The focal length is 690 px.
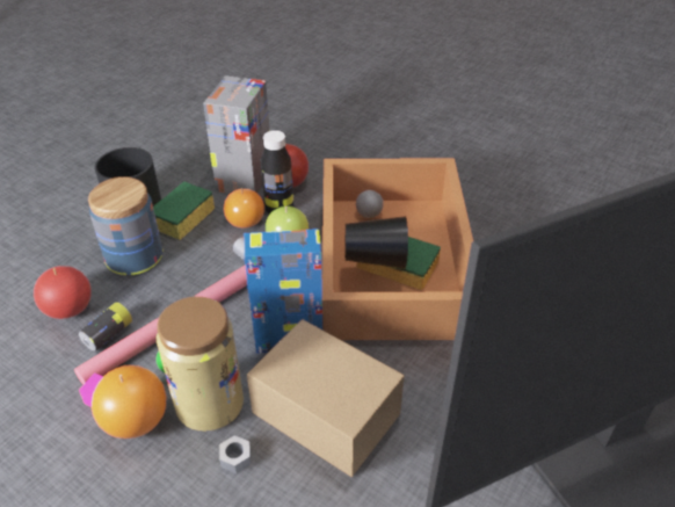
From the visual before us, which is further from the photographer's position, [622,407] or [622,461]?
[622,461]

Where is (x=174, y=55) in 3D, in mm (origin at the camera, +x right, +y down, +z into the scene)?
(-353, -430, 1483)

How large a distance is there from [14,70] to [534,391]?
1.307 m

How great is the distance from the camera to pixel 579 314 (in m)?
0.522

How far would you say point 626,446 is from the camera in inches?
30.15

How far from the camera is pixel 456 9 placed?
165.0 cm

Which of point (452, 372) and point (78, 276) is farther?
point (78, 276)

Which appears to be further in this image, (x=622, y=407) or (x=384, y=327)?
(x=384, y=327)

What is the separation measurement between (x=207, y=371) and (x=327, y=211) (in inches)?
13.12

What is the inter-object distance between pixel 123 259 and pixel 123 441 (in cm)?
27.4

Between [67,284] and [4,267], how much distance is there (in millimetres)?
178

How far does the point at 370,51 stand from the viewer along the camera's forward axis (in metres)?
1.491

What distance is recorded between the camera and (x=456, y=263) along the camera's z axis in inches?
38.33

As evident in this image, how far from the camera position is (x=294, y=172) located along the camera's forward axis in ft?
3.567

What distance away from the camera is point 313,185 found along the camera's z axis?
3.731 ft

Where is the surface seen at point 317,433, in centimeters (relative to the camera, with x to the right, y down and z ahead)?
(-2.2, 19.3, 73.8)

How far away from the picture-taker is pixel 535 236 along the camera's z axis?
432 millimetres
